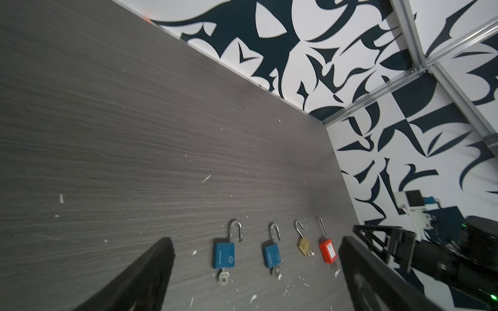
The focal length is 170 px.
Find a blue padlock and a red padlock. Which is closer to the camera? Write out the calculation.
Blue padlock: at (223, 248), depth ≈ 29.2 cm
Red padlock: at (329, 254), depth ≈ 46.8 cm
Depths: 29.2 < 46.8
Answer: blue padlock
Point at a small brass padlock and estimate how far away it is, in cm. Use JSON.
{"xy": [303, 244], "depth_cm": 43.3}
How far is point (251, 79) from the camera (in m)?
0.639
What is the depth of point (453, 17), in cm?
54.4
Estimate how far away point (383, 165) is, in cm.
74.4
